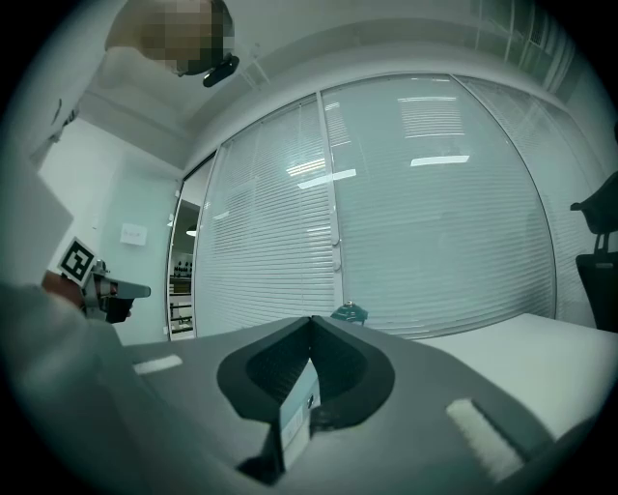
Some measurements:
The camera sees the point at x=369, y=298 at a depth of 49 cm.
The lantern seen at x=348, y=313 and the point at x=427, y=317 sit about 37 cm from each other.
The distance from the camera to the lantern seen at x=348, y=313 comes out to 27 cm.
